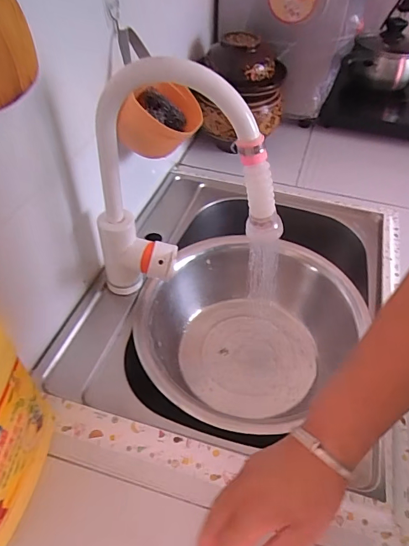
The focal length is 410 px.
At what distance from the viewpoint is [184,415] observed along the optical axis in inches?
19.03

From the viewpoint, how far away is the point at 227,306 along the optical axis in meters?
0.723

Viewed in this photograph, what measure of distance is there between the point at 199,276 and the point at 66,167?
0.945ft

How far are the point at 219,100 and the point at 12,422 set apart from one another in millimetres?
345

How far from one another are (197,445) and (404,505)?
223 millimetres

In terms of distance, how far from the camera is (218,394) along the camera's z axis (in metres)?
0.615

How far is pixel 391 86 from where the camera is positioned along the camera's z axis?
0.994 meters

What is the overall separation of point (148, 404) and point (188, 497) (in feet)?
0.361

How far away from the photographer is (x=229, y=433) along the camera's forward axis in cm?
46.9

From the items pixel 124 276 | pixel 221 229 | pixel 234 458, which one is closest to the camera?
pixel 234 458

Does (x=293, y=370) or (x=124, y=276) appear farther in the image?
(x=293, y=370)

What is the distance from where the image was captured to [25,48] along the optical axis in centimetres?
37.6

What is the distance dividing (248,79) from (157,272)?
452mm

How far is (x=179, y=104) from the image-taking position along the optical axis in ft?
1.949

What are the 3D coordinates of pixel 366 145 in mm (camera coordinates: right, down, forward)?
(381, -298, 940)

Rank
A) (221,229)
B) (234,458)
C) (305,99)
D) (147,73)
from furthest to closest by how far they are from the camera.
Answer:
(305,99) → (221,229) → (234,458) → (147,73)

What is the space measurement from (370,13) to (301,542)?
1162 millimetres

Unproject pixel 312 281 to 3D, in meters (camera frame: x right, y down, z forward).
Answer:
(0.171, 0.014, 0.642)

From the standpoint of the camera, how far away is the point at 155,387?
507 millimetres

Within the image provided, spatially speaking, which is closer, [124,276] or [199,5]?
[124,276]

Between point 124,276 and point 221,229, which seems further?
point 221,229

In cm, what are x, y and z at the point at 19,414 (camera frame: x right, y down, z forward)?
(-16.7, 12.8, 37.8)

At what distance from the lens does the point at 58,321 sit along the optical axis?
1.901 feet
